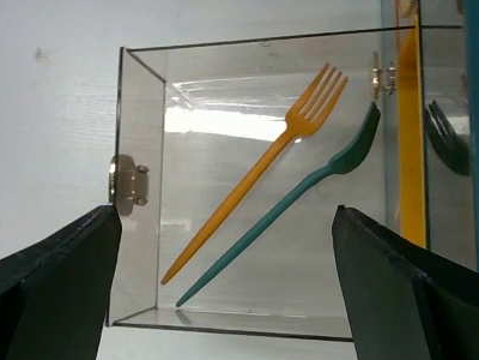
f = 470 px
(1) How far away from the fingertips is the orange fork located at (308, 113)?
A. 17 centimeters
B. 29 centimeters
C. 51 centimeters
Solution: A.
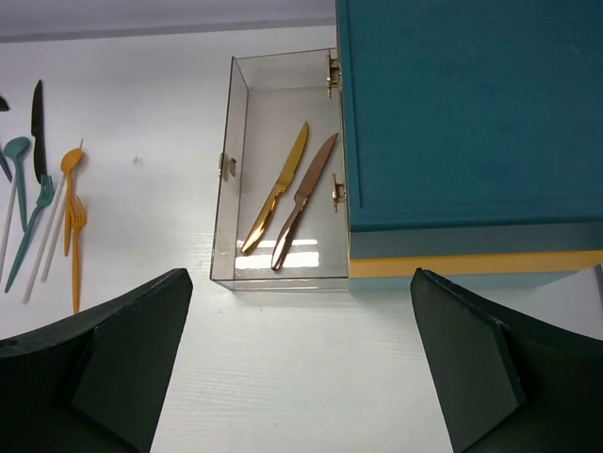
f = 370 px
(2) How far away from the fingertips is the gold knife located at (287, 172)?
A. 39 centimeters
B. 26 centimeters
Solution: A.
